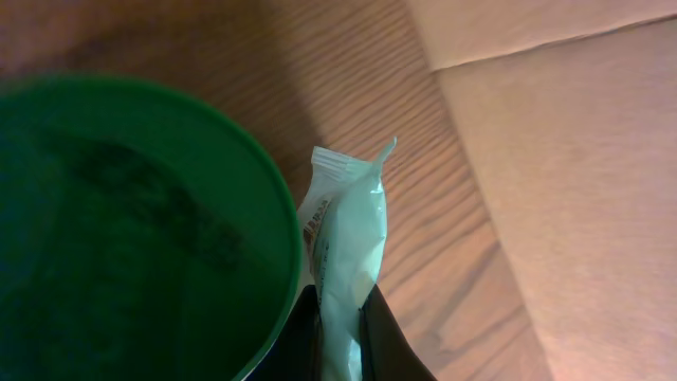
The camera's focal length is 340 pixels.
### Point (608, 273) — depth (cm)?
Approx. 17.1 cm.

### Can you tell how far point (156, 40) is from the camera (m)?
Approx. 0.127 m.

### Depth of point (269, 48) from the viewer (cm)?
Approx. 14.6 cm.

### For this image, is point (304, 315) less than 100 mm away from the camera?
Yes.

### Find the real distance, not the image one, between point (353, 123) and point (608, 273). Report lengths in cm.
Approx. 14.9 cm.

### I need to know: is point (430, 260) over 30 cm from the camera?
No.

